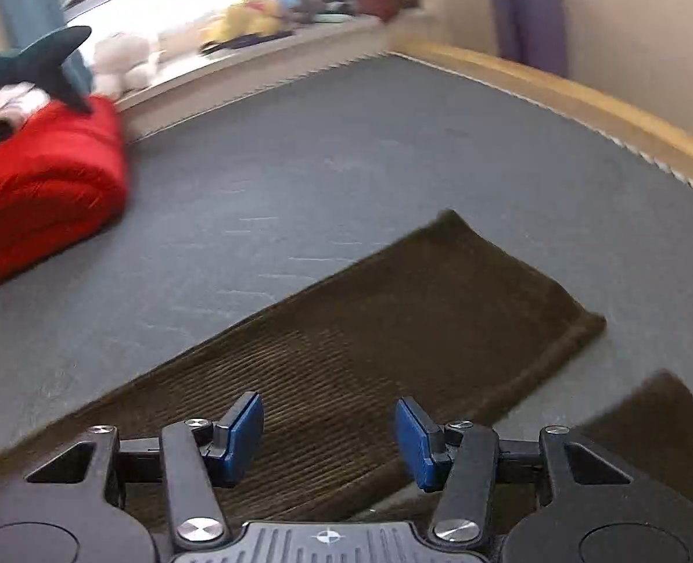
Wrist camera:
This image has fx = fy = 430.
Q1. How far away from the viewer does the red blanket at x=15, y=208 sit?
A1. 0.611 metres

Q2. Need depth of the wooden bed rail at x=624, y=127 from the camera.
A2. 0.537 metres

Q3. What is the depth value of the surface at x=309, y=447?
A3. 0.289 metres

Q4. How far back is the surface at x=268, y=40 relative to the surface at x=483, y=215, as seen by the camera?
A4. 0.689 metres

Q5. What's the length of the vector from the red blanket at x=15, y=208 to the wooden bed rail at x=624, y=127?
A5. 1.035 metres

Q6. camera to the surface at x=54, y=223 distance pls
A6. 0.679 metres

